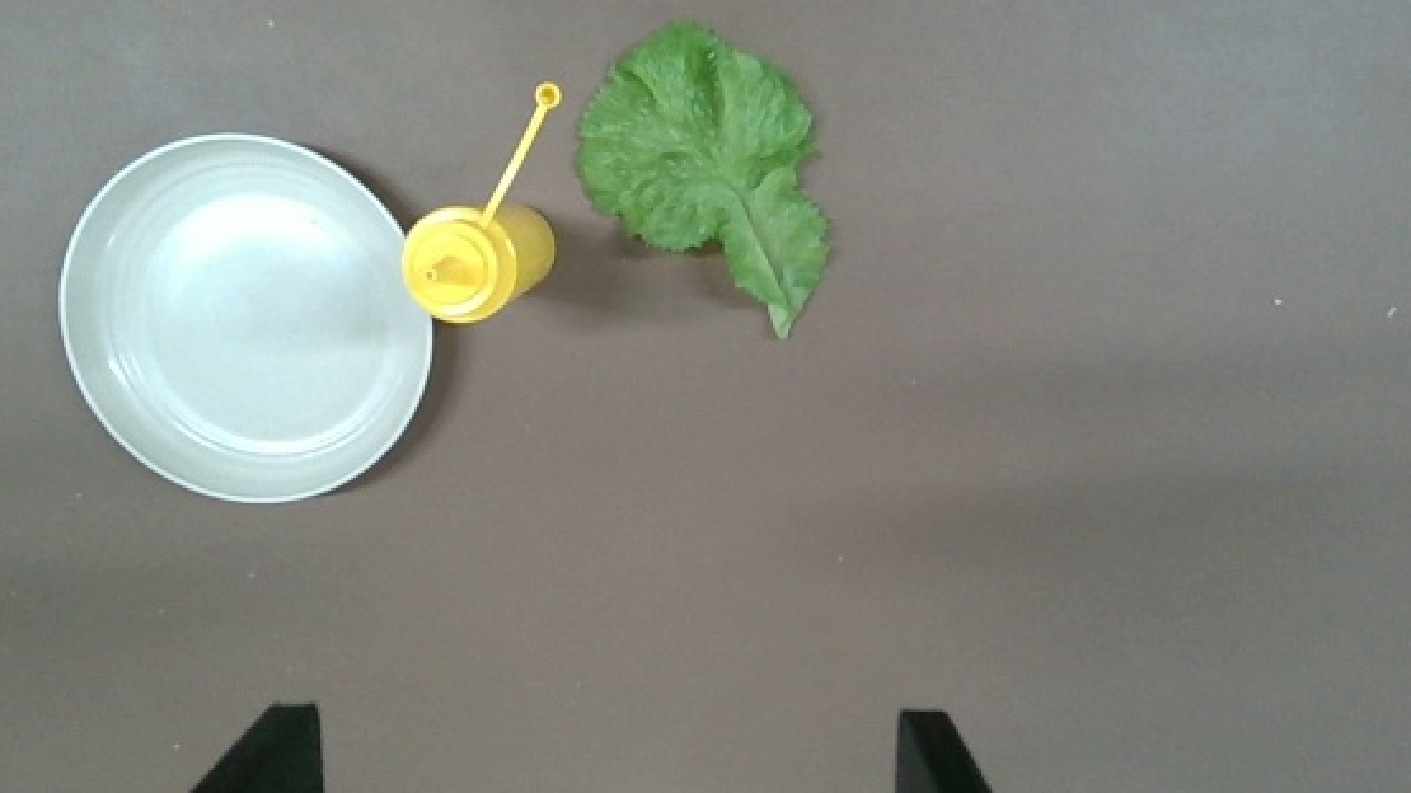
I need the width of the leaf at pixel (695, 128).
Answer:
roughly 14.1 cm
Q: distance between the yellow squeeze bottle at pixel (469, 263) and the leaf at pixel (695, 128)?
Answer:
roughly 17.0 cm
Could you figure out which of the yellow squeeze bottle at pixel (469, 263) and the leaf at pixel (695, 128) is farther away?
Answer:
the leaf
